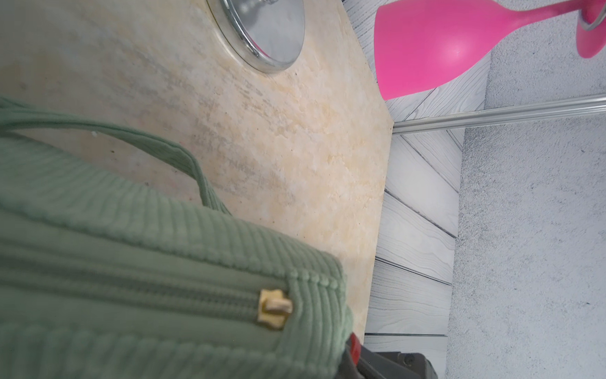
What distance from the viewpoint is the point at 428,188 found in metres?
0.674

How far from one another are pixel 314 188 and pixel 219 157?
0.630ft

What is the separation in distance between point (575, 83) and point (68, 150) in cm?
89.1

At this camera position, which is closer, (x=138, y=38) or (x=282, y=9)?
(x=138, y=38)

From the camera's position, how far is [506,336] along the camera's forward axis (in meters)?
0.517

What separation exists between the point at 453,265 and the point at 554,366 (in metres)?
0.259

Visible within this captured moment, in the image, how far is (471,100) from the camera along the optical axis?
2.072ft

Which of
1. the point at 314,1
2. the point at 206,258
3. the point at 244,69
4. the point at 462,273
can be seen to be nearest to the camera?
the point at 206,258

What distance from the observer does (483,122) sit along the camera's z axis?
650mm

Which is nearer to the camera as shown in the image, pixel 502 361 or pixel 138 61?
pixel 138 61

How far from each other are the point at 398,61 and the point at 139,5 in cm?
21.8

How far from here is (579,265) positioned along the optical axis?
1.614 feet

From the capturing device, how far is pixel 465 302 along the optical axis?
575 mm

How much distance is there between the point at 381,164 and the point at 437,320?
1.390ft

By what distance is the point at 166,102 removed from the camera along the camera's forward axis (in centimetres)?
21.3

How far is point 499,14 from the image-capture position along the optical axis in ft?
0.633

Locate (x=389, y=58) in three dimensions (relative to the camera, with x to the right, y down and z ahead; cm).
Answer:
(7.9, -11.0, 21.7)

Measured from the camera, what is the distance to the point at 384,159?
0.714 m

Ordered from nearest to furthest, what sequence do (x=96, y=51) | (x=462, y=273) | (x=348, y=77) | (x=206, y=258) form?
1. (x=206, y=258)
2. (x=96, y=51)
3. (x=348, y=77)
4. (x=462, y=273)

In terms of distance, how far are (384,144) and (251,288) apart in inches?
27.95

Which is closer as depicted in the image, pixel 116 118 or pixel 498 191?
pixel 116 118

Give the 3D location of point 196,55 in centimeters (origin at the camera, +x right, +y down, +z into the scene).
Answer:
(-10.2, -11.9, 23.6)

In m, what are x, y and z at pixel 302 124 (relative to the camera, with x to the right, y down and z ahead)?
(0.000, -0.095, 0.379)
